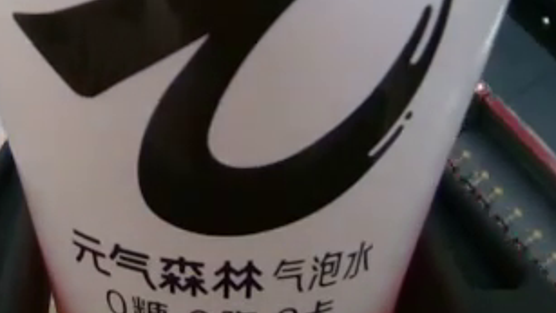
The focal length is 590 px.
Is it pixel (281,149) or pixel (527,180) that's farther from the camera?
My answer is pixel (527,180).
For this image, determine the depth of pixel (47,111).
I'd estimate 64 millimeters.
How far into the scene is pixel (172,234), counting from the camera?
70 millimeters, roughly.
